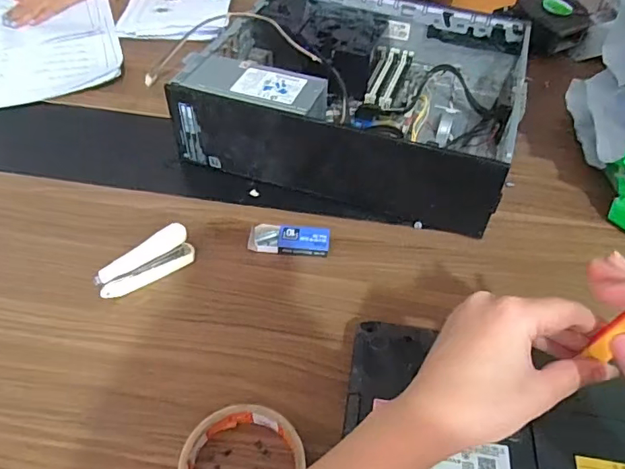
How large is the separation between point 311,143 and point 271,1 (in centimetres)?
29.6

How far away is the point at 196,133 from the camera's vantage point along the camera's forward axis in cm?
56.5

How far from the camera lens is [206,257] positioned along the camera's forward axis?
493 mm

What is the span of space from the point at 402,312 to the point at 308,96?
25.0cm

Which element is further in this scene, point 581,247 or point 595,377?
point 581,247

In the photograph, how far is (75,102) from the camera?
686 mm

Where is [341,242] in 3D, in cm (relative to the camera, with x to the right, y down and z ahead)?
(3.1, 0.8, 51.2)

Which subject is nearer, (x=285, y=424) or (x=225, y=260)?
(x=285, y=424)

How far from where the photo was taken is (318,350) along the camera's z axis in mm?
431

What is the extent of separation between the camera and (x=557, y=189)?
596mm

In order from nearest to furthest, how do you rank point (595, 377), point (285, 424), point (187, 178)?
point (595, 377)
point (285, 424)
point (187, 178)

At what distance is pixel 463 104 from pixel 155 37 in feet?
1.601

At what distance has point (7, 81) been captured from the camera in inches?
27.54

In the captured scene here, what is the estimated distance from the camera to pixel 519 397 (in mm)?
252

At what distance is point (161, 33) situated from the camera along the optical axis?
80.5cm

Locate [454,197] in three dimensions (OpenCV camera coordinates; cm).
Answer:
(14.6, -3.7, 50.5)

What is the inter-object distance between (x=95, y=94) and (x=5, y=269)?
30.9 cm

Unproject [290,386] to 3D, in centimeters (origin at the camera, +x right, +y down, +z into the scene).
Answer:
(-1.8, 12.6, 40.6)

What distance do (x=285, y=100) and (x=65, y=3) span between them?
571 millimetres

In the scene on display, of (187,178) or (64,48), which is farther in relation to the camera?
(64,48)

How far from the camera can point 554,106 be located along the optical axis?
74.2 cm

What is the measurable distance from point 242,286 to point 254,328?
0.048 meters

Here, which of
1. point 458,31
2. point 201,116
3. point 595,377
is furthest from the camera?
point 458,31
